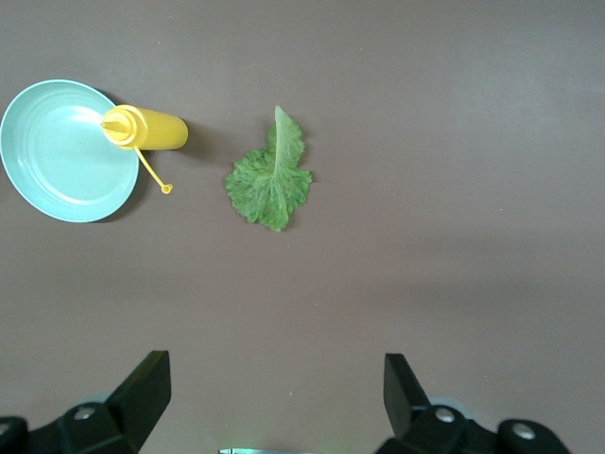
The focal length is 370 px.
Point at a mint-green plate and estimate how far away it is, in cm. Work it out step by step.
Location: (66, 169)
Endpoints: (37, 84), (95, 219)
Apparent span = √((95 - 37)² + (219 - 84)²) = 147 px
Actual span ≈ 19.8 cm
Distance = focal length · actual span / apparent span = 370 · 19.8 / 147 = 49.8 cm
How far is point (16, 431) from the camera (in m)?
0.10
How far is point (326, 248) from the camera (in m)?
0.56
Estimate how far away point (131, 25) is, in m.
0.50
